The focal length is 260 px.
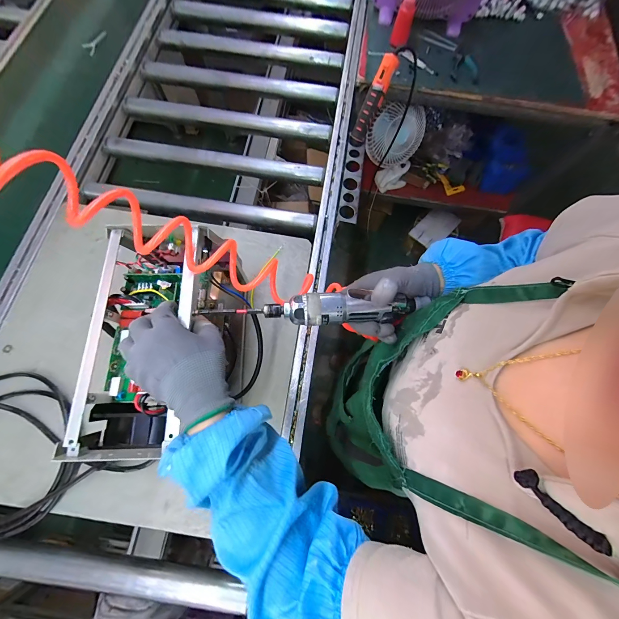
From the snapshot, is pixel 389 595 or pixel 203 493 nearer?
pixel 389 595

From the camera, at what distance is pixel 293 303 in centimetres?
32.4

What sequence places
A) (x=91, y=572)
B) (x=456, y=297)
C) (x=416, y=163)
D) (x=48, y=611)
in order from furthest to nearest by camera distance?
(x=416, y=163)
(x=48, y=611)
(x=91, y=572)
(x=456, y=297)

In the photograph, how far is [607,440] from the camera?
14.3cm

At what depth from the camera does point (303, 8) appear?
3.291ft

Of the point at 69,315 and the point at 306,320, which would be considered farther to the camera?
the point at 69,315

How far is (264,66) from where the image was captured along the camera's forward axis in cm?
95.6

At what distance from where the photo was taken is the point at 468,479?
17.7 centimetres

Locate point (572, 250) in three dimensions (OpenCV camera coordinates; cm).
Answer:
(22.3, -5.0, 22.4)

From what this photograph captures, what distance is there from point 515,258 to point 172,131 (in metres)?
1.28

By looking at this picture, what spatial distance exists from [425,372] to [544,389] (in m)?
0.09

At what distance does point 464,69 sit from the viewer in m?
0.74

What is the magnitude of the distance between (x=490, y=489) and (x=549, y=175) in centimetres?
131.9

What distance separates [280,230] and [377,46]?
0.67 metres

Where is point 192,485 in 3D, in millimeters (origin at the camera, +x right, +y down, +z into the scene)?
(-89, 135, 202)

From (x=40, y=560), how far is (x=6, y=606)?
16.43 inches

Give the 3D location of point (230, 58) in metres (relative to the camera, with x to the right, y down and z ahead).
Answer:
(-0.286, -0.905, 0.951)

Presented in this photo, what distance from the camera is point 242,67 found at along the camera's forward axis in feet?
3.20

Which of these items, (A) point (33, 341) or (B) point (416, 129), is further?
(B) point (416, 129)

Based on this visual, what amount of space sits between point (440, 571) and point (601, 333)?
178mm

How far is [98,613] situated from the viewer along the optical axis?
578 millimetres

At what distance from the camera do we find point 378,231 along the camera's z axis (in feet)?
4.89

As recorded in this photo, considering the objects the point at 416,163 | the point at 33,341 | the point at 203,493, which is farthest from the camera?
the point at 416,163
